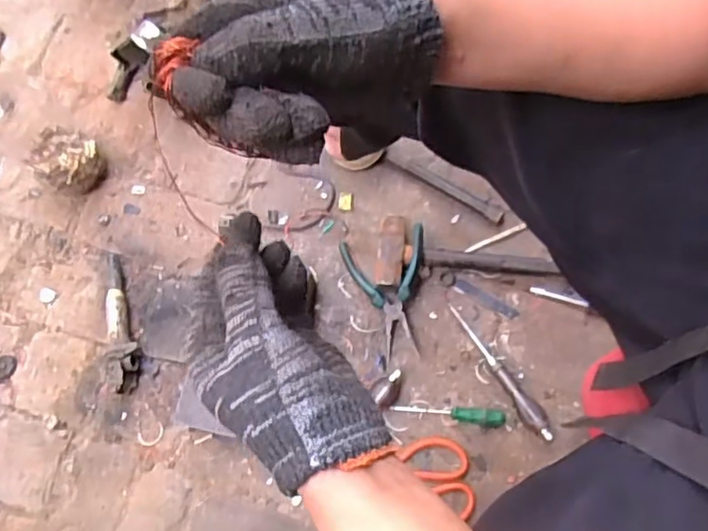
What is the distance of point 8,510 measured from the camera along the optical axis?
77.7cm

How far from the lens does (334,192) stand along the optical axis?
0.868 meters

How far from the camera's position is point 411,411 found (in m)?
0.781

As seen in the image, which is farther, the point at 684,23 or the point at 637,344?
the point at 637,344

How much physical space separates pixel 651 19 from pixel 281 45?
217 mm

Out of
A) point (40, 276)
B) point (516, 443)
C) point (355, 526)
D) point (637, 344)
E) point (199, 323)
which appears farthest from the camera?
point (40, 276)

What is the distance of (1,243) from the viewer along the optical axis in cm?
87.4

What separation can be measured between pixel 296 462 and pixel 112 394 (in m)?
0.609

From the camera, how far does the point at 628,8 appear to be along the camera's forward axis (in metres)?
0.336

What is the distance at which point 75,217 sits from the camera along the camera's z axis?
874 millimetres

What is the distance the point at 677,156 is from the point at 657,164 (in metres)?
0.014

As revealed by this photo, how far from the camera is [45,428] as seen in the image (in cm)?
79.4

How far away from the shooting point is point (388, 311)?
80.1cm

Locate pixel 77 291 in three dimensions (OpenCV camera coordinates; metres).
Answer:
(-0.377, 0.037, 0.853)

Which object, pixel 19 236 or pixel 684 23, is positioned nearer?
pixel 684 23

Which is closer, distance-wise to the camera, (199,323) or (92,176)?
(199,323)

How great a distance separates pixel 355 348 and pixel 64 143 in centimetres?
48.3

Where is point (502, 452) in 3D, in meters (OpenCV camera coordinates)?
(0.193, 0.243, 0.761)

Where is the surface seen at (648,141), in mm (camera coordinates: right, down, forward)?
(205, -86, 410)

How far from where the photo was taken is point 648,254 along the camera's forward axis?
1.487ft

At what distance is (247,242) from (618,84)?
24.2 cm

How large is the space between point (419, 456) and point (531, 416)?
0.505 feet

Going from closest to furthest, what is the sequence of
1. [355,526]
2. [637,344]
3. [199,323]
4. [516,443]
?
[355,526] < [199,323] < [637,344] < [516,443]
